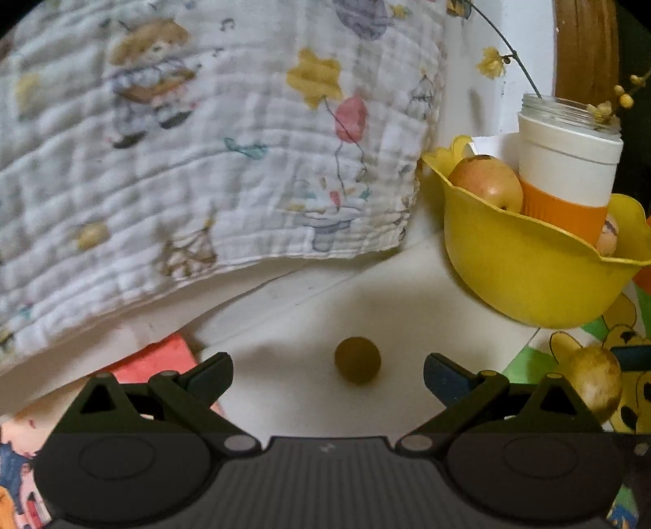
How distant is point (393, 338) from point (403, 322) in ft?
0.054

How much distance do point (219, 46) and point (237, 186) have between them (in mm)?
68

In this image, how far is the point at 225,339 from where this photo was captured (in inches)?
7.99

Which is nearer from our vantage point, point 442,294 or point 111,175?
point 111,175

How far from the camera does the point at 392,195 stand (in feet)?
0.632

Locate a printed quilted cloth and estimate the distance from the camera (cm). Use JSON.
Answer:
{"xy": [195, 142], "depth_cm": 11.2}

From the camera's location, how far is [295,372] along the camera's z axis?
0.185 meters

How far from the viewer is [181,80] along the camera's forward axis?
0.094 m

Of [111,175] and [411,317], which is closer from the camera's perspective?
[111,175]

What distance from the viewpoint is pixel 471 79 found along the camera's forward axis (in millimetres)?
219

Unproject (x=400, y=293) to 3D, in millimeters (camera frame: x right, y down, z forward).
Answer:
(58, 9, 237)

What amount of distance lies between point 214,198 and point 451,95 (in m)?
0.223

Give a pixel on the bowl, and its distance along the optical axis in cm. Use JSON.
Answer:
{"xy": [525, 276], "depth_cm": 16.0}

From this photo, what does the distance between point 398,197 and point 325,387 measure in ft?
0.443

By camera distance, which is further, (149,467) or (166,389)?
(166,389)

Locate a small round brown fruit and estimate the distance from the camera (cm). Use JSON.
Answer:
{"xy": [357, 359], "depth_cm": 17.6}

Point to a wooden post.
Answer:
[586, 49]

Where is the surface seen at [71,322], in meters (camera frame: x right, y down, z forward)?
(-0.126, 0.020, 0.107)

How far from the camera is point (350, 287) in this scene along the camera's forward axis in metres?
0.243

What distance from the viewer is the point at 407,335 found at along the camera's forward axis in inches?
8.04

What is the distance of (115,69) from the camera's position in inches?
2.92
